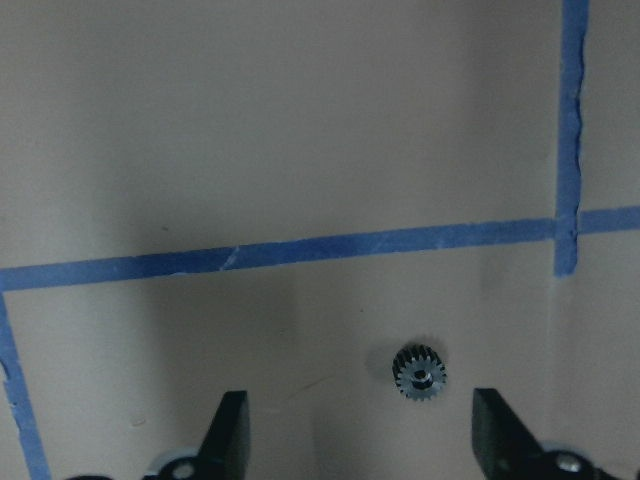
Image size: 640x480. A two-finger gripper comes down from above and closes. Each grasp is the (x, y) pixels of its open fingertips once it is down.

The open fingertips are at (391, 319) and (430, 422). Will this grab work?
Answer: Yes

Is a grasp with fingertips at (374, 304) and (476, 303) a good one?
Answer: No

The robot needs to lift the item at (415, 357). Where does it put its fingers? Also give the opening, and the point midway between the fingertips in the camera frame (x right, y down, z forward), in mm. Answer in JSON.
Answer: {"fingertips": [[370, 387], [465, 352]], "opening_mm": 44, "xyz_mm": [41, 56, 203]}

